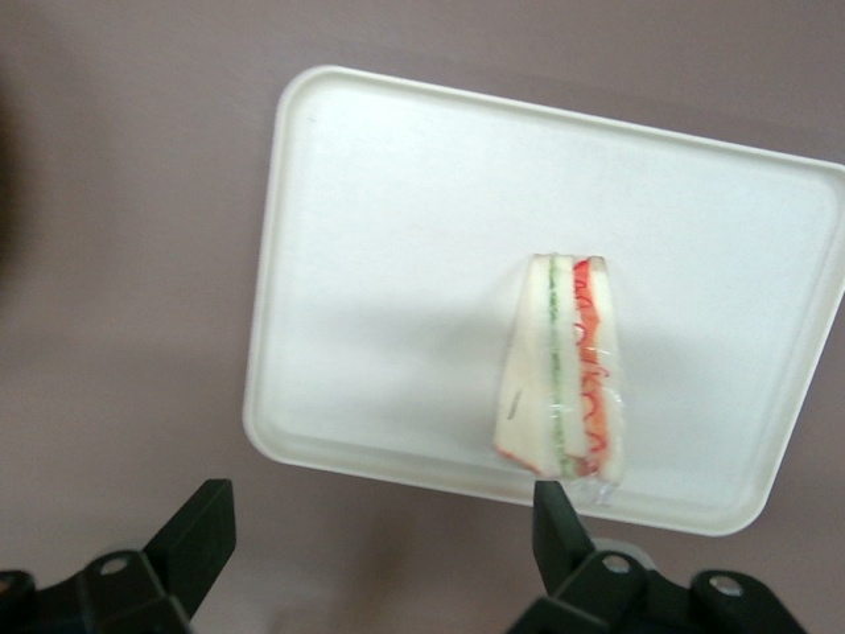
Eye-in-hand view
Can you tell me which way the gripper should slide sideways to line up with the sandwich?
Right
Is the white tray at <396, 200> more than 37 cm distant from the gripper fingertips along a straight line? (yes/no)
No
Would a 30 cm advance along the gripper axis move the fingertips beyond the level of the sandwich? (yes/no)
Yes
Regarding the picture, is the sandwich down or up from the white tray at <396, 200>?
Down
